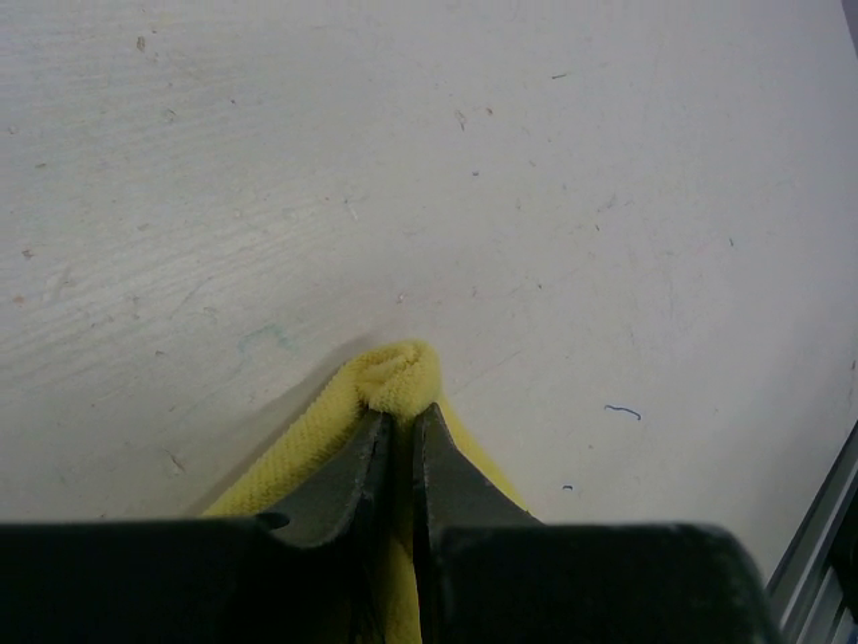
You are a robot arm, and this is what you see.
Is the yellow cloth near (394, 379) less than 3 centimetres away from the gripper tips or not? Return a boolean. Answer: true
